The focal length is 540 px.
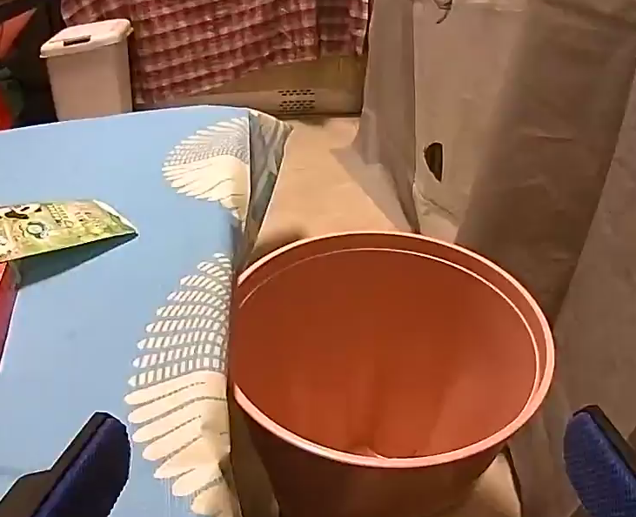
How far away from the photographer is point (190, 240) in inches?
16.03

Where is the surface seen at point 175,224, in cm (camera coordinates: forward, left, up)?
(43.0, 11.8, 2.9)

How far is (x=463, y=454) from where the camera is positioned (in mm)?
285

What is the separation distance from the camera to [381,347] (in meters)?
0.53

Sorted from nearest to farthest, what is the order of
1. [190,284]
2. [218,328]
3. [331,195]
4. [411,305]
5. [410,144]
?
1. [218,328]
2. [190,284]
3. [411,305]
4. [410,144]
5. [331,195]

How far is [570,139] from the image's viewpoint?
0.41 m

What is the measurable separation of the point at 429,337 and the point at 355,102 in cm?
112.5

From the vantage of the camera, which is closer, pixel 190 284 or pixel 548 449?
pixel 190 284

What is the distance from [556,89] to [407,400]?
344 millimetres

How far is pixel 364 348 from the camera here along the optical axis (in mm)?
526

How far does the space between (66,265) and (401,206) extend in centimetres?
77.3

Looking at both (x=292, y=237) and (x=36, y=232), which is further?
(x=292, y=237)

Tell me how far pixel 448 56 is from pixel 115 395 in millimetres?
567

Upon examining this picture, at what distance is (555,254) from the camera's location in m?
0.46

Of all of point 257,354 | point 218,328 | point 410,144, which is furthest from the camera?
point 410,144

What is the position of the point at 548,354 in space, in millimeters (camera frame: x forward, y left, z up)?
(349, -163, -68)

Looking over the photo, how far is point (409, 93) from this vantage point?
2.961ft

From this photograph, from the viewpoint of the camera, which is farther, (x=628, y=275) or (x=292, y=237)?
(x=292, y=237)

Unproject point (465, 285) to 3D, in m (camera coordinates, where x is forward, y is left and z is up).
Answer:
(0.457, -0.130, -0.023)

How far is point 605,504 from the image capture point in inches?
3.28

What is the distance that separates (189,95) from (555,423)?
121.3 cm

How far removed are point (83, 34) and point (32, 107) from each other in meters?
0.31

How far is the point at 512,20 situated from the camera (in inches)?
19.94
